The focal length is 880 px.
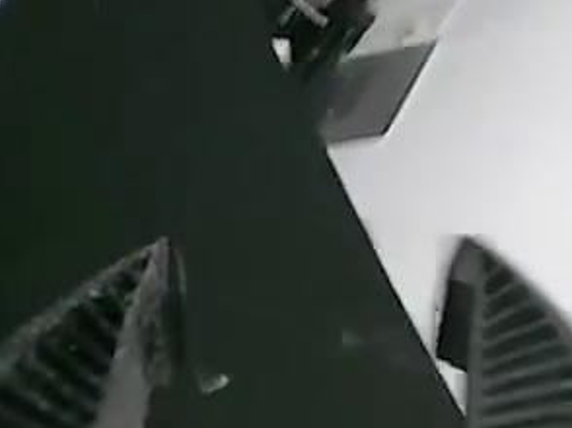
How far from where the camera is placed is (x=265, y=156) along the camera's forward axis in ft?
1.56

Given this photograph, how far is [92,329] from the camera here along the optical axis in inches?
4.42

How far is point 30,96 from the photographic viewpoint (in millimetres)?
364

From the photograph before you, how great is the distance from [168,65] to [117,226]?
0.09 m

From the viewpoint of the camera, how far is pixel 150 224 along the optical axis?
1.345 ft

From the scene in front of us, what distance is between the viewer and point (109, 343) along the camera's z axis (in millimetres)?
112

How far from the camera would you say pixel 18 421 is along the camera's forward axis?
9.5cm

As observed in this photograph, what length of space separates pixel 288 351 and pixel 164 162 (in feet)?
0.41

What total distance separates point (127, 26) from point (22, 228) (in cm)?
11.2

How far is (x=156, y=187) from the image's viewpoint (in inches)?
16.36

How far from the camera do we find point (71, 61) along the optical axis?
38.2cm

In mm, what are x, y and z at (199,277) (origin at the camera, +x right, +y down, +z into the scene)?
(-42, 30, 429)

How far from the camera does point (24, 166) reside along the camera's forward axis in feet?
1.18

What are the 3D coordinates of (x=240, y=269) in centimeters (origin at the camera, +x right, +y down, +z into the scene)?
(-2.3, 2.8, 45.2)

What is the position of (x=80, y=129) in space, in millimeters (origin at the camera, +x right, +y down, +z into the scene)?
(-90, -37, 384)

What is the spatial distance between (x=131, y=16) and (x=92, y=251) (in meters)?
0.11
